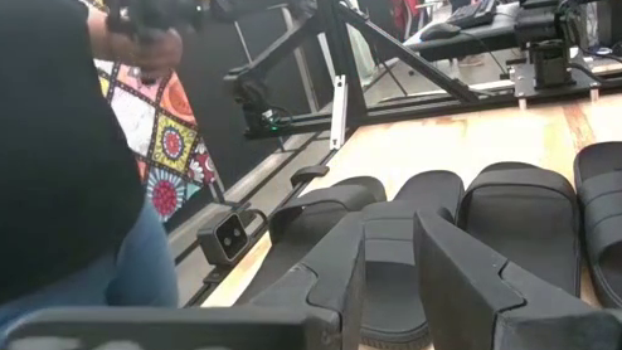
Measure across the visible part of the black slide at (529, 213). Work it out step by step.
Real size ≈ 10.4 cm
Edge pixels: (473, 182), (578, 241)
Size in the image = √((578 − 473)² + (241 − 182)²) = 120 px
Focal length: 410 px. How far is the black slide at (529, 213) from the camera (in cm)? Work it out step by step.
Depth = focal length × real size / size in the image = 410 × 10.4 / 120 = 35.5 cm
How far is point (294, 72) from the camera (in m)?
3.468
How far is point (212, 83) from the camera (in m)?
2.734
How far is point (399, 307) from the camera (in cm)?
30.3
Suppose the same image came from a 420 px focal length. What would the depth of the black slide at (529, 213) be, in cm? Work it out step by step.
Depth = focal length × real size / size in the image = 420 × 10.4 / 120 = 36.4 cm
